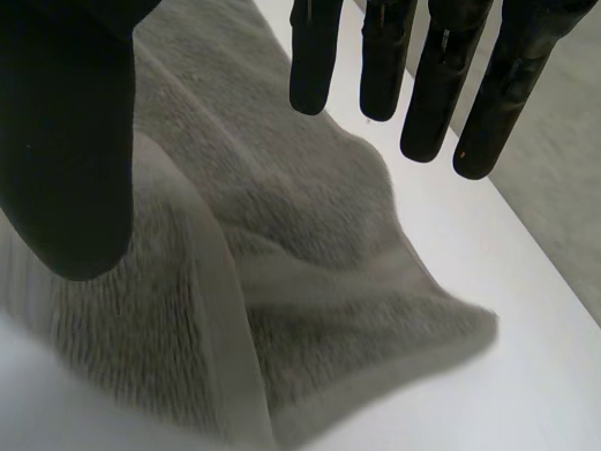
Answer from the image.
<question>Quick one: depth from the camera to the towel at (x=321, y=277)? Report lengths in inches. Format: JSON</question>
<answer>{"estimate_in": 10.5}</answer>
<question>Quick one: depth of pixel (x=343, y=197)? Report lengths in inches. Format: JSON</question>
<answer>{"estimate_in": 12.7}</answer>
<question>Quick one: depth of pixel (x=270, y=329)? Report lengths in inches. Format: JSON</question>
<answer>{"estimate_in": 8.9}</answer>
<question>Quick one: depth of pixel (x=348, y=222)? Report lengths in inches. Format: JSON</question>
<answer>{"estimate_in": 12.3}</answer>
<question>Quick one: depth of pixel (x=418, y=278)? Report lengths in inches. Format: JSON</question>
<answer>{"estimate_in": 13.2}</answer>
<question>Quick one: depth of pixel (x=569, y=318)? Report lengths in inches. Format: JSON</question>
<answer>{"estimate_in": 19.2}</answer>
